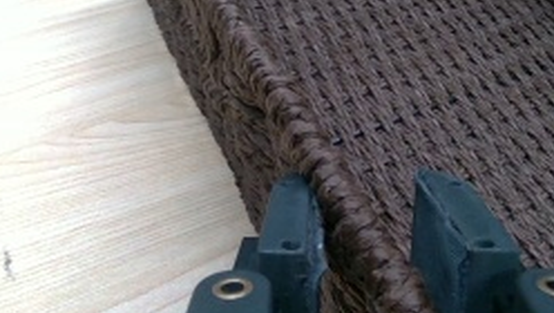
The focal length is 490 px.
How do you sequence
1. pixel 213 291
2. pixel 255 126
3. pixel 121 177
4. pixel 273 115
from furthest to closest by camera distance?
pixel 121 177
pixel 255 126
pixel 273 115
pixel 213 291

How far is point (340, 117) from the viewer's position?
250mm

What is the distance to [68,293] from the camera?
20.4 cm

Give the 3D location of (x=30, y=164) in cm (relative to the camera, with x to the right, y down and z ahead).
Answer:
(-12.2, 0.4, 25.2)

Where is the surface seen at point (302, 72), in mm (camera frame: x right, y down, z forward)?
(15, -46, 273)

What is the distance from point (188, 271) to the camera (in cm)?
20.9

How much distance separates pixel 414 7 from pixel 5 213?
0.255 m

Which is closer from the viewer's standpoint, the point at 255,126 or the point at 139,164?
the point at 255,126

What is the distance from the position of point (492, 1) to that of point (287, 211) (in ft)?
0.930

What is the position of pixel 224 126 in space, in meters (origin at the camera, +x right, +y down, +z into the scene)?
(-0.023, -0.013, 0.218)

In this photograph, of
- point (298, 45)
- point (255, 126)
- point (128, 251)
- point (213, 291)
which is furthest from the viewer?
point (298, 45)

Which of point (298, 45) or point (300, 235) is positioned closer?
point (300, 235)

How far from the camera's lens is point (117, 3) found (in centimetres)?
34.4

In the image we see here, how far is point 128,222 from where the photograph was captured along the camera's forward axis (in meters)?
0.227

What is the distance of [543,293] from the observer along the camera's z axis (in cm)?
6.5

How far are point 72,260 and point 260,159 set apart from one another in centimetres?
10.3

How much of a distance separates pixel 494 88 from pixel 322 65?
0.315 feet

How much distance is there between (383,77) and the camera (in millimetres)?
269

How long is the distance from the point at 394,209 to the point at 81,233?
141 mm

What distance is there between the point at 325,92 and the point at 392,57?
5.0 centimetres

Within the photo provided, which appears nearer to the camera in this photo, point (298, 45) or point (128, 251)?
point (128, 251)

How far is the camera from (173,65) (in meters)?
0.299

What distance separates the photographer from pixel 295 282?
0.075m
